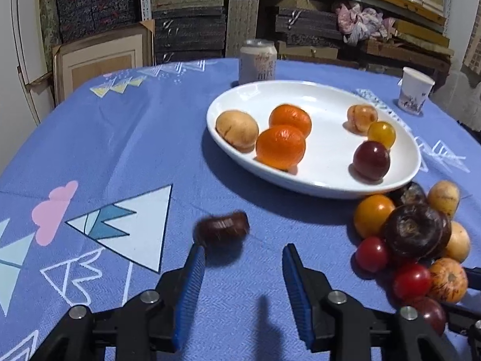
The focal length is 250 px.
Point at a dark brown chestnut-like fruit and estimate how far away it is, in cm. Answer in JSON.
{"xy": [222, 227], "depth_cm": 15.7}
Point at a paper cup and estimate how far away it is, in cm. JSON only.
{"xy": [415, 96], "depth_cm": 36.8}
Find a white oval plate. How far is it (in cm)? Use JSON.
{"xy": [230, 104], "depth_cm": 30.8}
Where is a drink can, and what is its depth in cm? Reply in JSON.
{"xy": [258, 62], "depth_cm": 35.8}
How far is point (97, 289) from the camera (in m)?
0.147
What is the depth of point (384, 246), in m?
0.150
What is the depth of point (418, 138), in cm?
32.5
